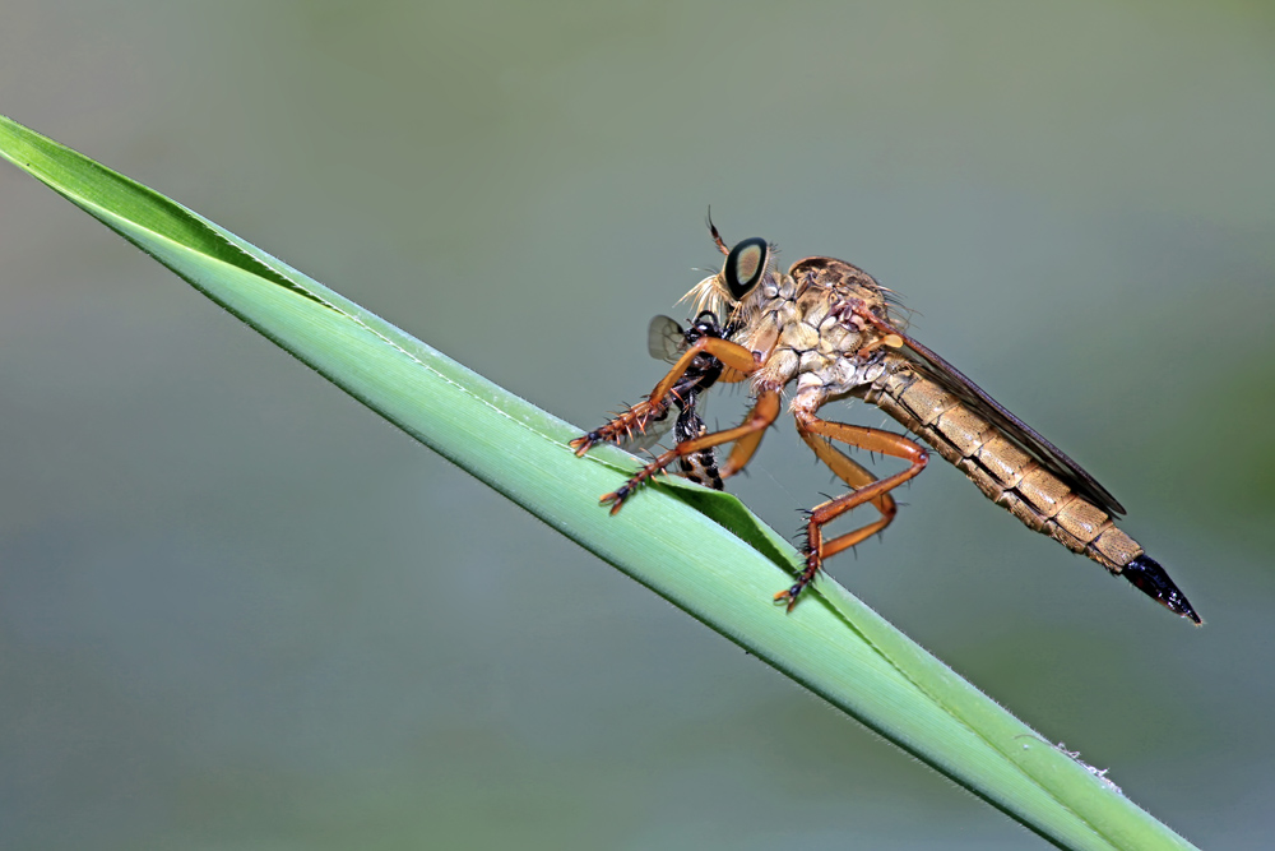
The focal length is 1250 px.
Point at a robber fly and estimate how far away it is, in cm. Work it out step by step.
Location: (877, 370)
Edges: (658, 319), (1199, 620)
Size in the image = √((1199 − 658)² + (620 − 319)²) = 619 px
True size ≈ 2.6 cm
Distance from the camera = focal length × true size / size in the image = 1250 × 2.6 / 619 = 5.3 cm
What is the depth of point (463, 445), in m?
0.031
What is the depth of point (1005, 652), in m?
0.057
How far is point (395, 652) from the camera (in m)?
0.056
